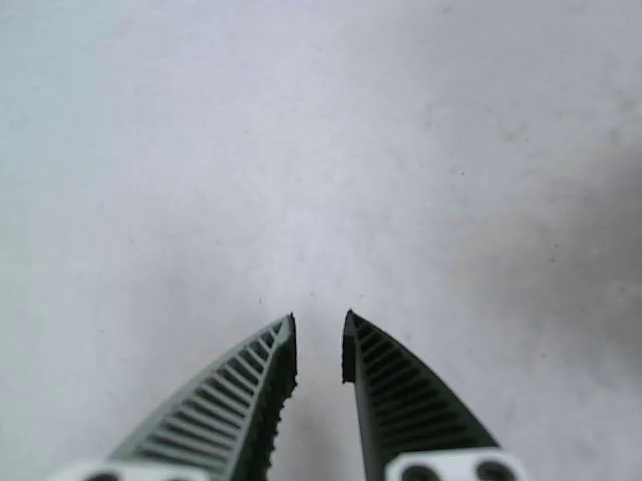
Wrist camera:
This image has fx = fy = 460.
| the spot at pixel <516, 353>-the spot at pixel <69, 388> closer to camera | The spot at pixel <516, 353> |
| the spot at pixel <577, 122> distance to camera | 19.4 centimeters |
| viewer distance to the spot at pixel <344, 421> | 18.1 centimeters |
